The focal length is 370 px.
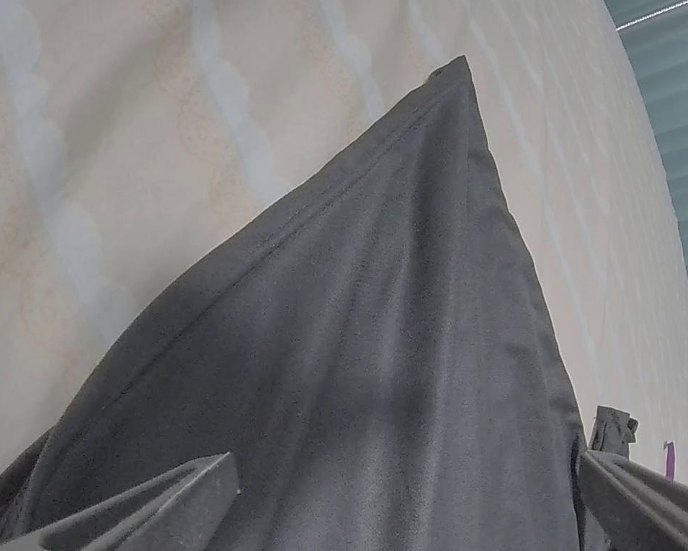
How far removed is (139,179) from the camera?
4.88 inches

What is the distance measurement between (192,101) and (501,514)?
28.8cm

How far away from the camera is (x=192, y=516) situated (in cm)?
7.9

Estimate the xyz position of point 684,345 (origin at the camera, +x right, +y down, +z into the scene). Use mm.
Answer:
(888, 188, 729)

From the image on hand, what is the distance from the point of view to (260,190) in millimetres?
149

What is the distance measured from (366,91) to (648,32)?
1429 millimetres

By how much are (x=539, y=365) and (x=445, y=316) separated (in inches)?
4.53

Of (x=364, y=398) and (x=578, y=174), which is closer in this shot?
(x=364, y=398)

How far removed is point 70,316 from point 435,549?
201 millimetres

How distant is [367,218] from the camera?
171 millimetres

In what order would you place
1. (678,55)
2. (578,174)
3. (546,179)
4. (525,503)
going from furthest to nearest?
1. (678,55)
2. (578,174)
3. (546,179)
4. (525,503)

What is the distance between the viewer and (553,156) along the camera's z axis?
31.2 centimetres

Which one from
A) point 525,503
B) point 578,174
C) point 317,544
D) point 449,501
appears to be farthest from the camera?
point 578,174

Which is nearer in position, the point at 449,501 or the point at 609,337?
the point at 449,501

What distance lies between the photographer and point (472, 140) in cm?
21.9

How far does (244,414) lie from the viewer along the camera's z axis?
13.1 centimetres

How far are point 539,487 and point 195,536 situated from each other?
26.2cm

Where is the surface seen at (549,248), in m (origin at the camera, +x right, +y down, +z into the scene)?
(0.171, -0.023, 0.282)

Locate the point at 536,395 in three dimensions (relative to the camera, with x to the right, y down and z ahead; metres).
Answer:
(0.136, 0.087, 0.238)

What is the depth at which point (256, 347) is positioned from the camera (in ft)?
0.45

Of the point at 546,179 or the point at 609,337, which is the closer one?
the point at 546,179

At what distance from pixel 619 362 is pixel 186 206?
0.48 meters

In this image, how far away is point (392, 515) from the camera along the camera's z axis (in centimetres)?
15.8
